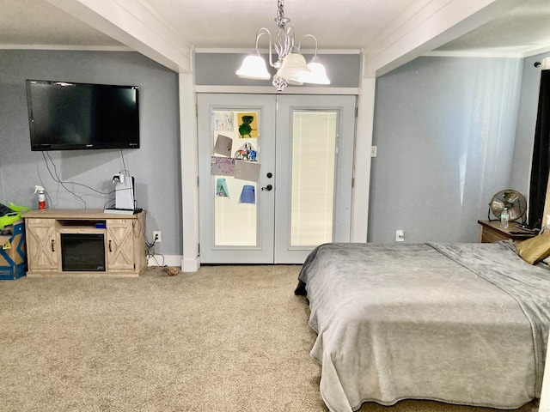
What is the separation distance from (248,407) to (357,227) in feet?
8.56

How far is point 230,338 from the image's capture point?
2.90 m

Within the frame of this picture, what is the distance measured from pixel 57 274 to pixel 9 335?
4.16ft

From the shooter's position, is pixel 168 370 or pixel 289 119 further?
pixel 289 119

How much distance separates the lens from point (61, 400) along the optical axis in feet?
7.23

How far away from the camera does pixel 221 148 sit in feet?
14.3

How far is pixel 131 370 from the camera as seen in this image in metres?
2.50

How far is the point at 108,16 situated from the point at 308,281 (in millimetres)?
2307

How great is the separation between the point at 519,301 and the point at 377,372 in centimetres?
86

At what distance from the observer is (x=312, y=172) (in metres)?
4.40

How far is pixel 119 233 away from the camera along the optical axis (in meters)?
4.07

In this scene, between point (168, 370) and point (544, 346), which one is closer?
point (544, 346)

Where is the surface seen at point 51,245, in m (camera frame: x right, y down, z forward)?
(-2.29, 0.41, 4.07)

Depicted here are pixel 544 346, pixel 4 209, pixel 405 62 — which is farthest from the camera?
pixel 4 209

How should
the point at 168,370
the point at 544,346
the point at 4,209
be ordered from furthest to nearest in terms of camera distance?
the point at 4,209
the point at 168,370
the point at 544,346

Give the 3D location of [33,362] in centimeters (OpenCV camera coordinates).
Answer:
(-156, 101, 257)

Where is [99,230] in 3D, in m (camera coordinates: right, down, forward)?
(-1.79, 0.25, 4.05)

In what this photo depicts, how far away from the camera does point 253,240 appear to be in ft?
14.8

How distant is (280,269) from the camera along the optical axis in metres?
4.42

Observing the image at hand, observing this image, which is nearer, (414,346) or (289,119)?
(414,346)

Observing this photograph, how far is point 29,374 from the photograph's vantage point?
244 cm

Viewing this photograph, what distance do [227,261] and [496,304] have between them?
2971 millimetres

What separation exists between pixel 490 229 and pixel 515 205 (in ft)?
1.19
